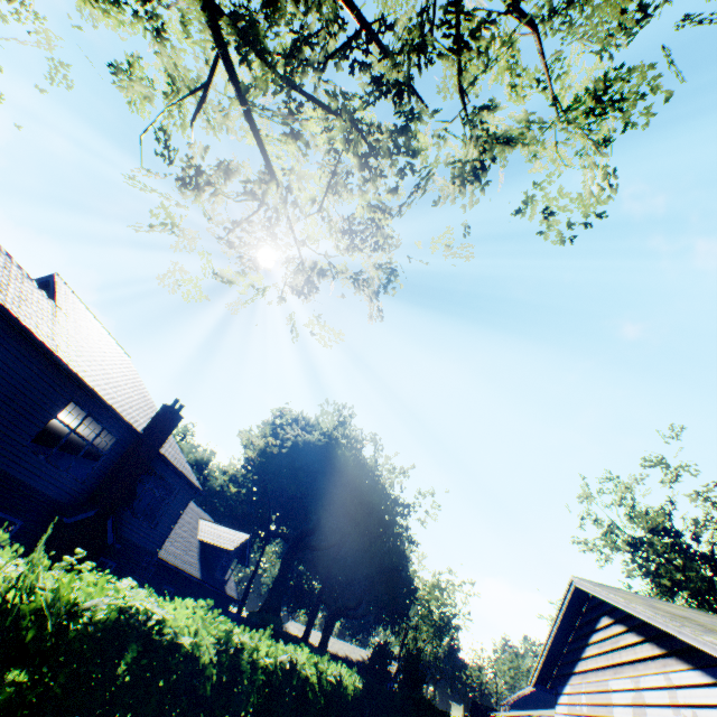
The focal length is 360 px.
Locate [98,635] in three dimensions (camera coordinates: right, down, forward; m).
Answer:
(-2.98, 3.17, 4.10)

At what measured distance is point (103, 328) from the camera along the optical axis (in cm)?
1872

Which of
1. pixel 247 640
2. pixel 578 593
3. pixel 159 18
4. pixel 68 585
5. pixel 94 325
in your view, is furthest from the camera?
pixel 94 325

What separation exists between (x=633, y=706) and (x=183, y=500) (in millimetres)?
18846

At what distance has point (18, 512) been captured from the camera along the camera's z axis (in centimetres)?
1183

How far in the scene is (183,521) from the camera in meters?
22.9

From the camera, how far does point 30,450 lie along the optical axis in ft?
39.1

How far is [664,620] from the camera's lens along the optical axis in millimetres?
5953

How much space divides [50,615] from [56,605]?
0.10 metres

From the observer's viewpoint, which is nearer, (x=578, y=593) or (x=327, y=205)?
(x=327, y=205)

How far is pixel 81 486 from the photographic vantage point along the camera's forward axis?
44.9ft

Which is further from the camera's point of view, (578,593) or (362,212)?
(578,593)

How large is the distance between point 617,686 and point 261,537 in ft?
164

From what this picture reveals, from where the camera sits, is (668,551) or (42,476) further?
(668,551)

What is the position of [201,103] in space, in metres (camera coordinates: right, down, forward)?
(-2.58, -4.17, 5.87)

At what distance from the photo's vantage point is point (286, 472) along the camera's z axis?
49094 mm

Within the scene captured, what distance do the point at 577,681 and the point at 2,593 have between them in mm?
14432

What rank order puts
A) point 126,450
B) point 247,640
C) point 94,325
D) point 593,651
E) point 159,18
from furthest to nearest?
point 94,325, point 126,450, point 593,651, point 247,640, point 159,18

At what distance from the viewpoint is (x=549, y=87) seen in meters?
6.32

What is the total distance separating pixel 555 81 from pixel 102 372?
17.8 meters

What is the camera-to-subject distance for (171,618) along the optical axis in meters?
5.84

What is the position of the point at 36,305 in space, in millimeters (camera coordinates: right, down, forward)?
(-11378, -1880, 12664)

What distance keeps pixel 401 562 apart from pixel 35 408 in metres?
56.5
